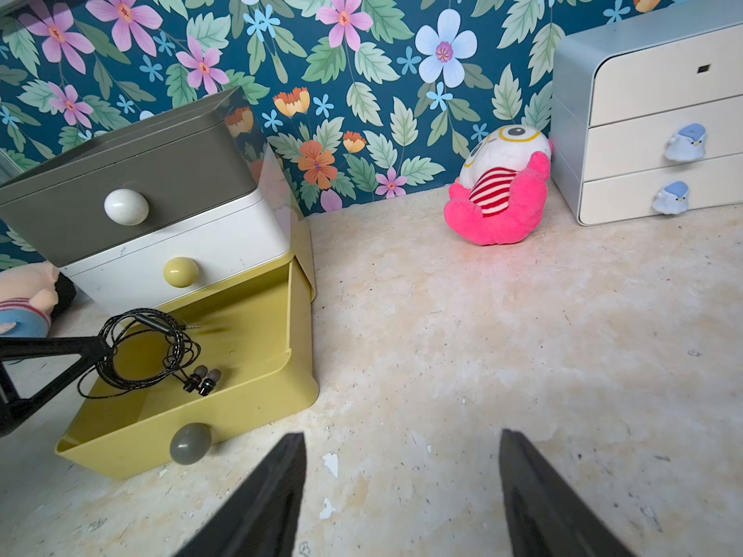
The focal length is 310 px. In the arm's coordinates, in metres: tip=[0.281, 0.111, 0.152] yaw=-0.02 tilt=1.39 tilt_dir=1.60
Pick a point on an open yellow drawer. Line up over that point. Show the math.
Open yellow drawer: pixel (266, 400)
Spot straight below the gripper: below the image
Error right in the image ≈ -0.146 m
Error up in the image ≈ 0.105 m
Image right, in the arm's axes = (cos(yaw), sin(yaw)) = (cos(-0.02), sin(-0.02)) = (1.000, -0.020)
Image up, in the arm's axes = (-sin(yaw), cos(yaw)) = (0.020, 1.000)
Move = error right × image right + error up × image up = -0.146 × (1.000, -0.020) + 0.105 × (0.020, 1.000) = (-0.144, 0.108) m
Goal = tip + move = (0.281, 0.111) + (-0.144, 0.108) = (0.137, 0.219) m
Length of the move = √((-0.144)² + 0.108²) = 0.180 m
Lined up to begin with (within 0.02 m)? 0.180 ≥ 0.02, so no
